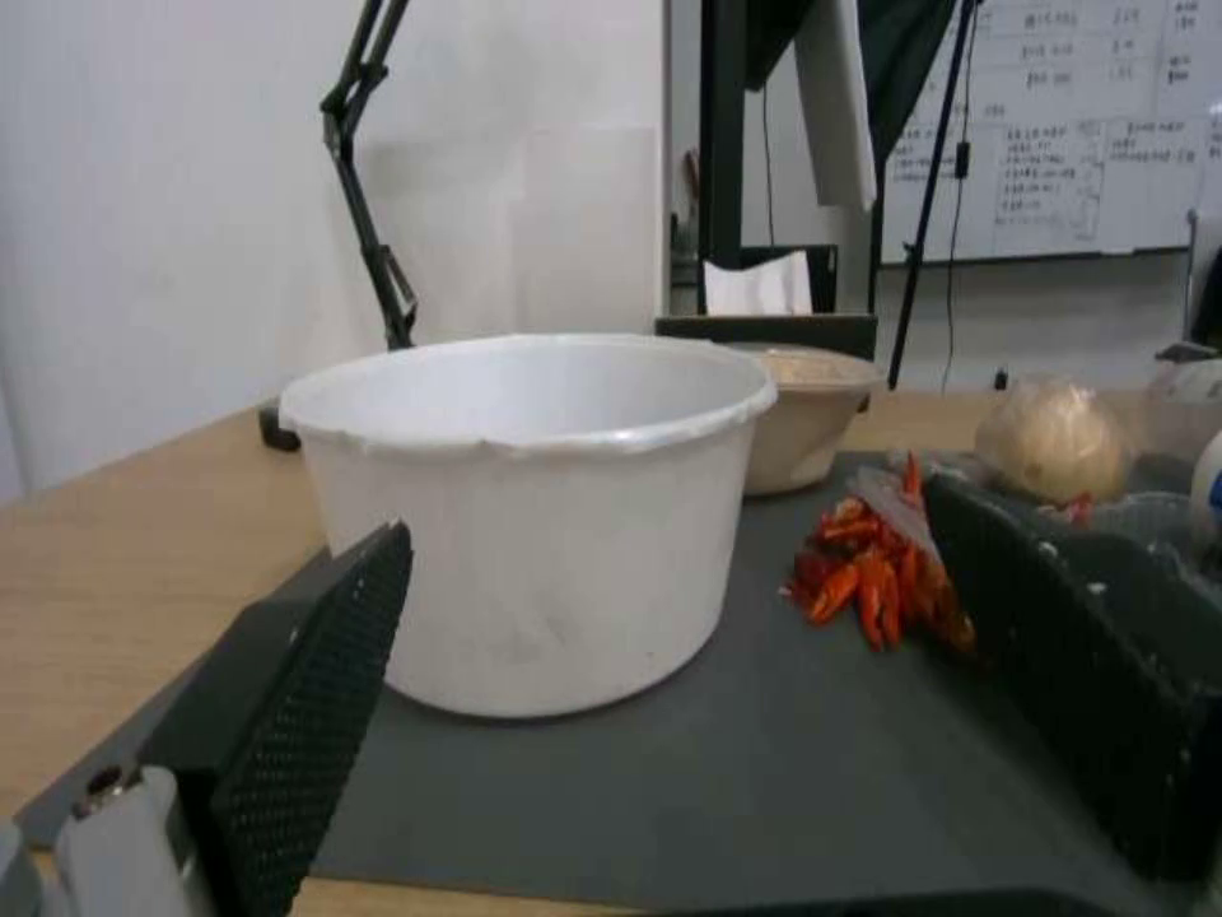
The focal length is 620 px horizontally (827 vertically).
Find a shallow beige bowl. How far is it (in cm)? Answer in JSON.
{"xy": [821, 383], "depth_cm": 39.7}
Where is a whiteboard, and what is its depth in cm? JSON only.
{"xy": [1096, 93], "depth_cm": 206.8}
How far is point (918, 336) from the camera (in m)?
2.55
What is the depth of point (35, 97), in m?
0.76
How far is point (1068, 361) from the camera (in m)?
2.50
